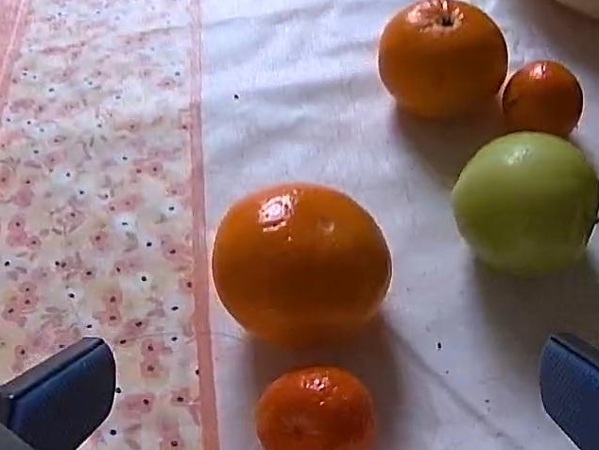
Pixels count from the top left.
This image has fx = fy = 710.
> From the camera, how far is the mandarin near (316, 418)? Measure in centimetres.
approx. 20.9cm
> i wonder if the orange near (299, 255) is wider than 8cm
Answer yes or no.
no
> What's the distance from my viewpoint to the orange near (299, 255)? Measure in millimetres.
approx. 225mm
